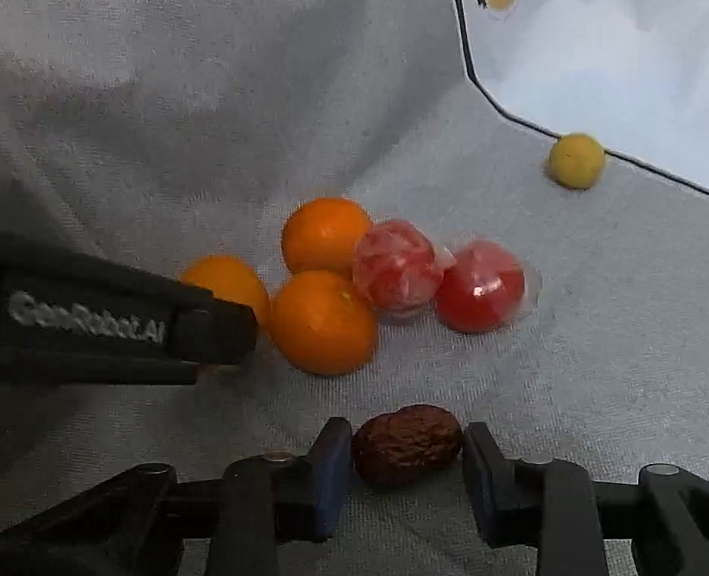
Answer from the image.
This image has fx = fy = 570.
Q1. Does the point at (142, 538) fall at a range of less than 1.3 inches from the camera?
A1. No.

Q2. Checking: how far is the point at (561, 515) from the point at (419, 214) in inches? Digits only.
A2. 7.4

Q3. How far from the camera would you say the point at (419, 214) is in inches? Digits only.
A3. 9.8

